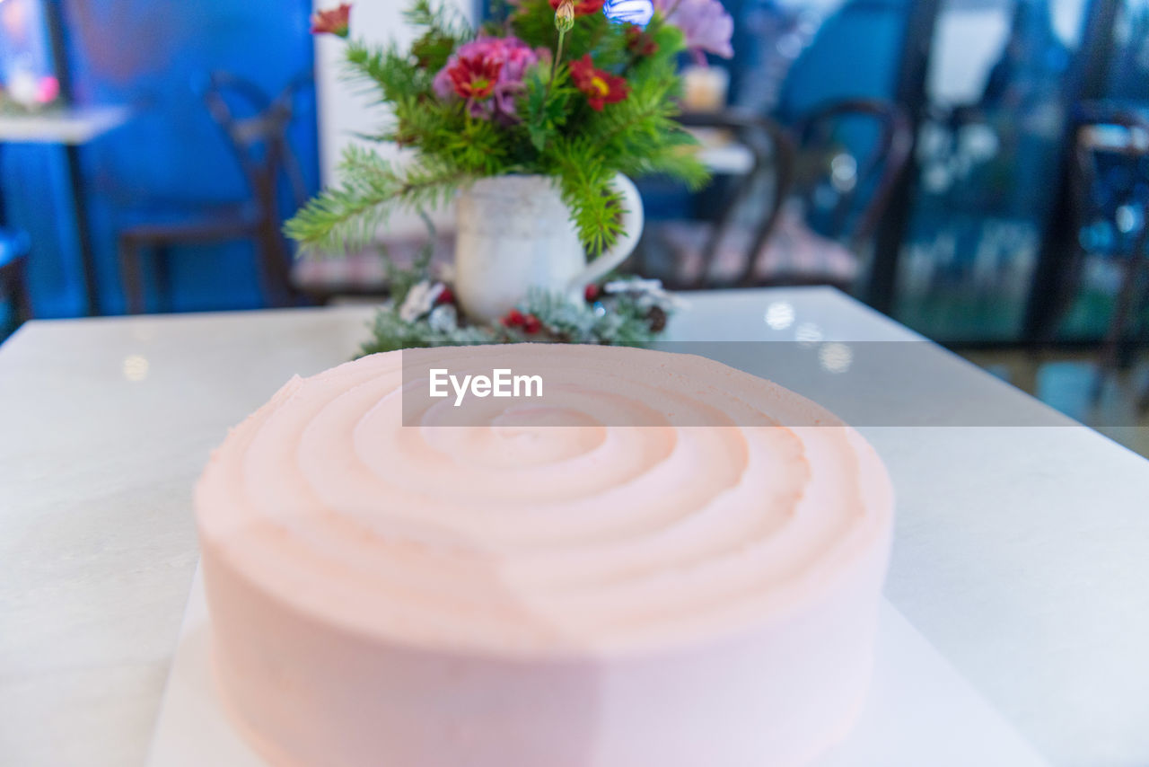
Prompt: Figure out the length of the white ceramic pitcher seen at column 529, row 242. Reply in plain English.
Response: I make the white ceramic pitcher seen at column 529, row 242 about 0.164 m.

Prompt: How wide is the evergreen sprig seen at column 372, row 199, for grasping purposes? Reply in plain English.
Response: Something like 0.070 m.

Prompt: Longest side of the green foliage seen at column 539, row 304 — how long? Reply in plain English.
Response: Best guess, 0.257 m.

